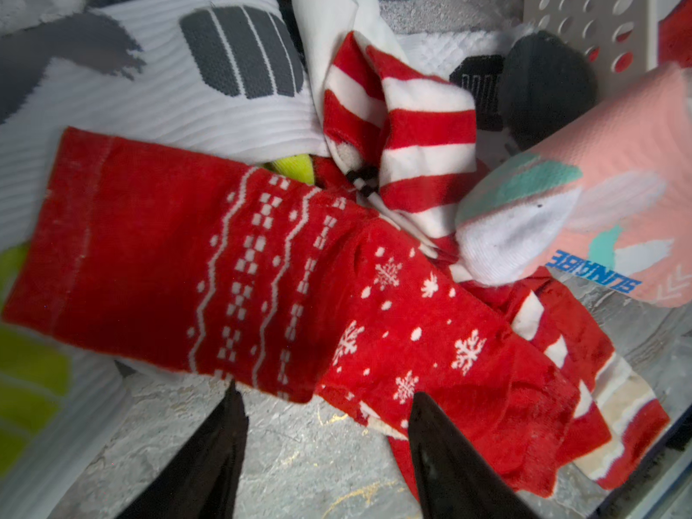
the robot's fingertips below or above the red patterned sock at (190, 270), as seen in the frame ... Below
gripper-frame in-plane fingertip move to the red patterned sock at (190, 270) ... Left 0.054 metres / up 0.029 metres
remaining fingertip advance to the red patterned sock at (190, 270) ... 0.035 metres
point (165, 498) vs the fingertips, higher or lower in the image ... Lower
